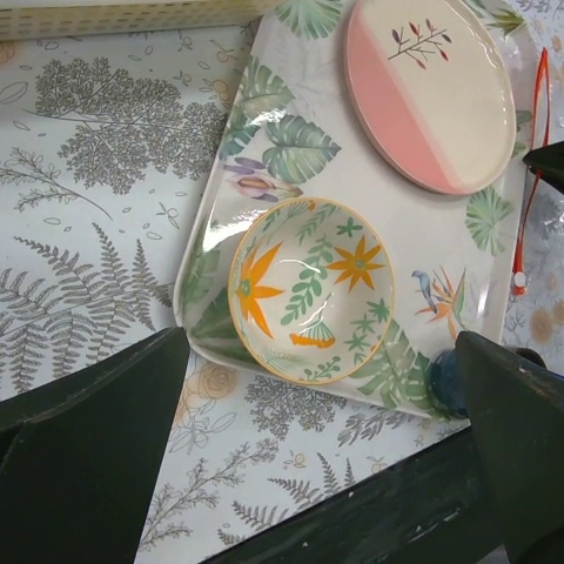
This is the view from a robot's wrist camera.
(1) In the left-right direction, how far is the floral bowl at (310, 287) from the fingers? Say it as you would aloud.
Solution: Left by one centimetre
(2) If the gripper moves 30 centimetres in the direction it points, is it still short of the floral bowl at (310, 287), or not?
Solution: No
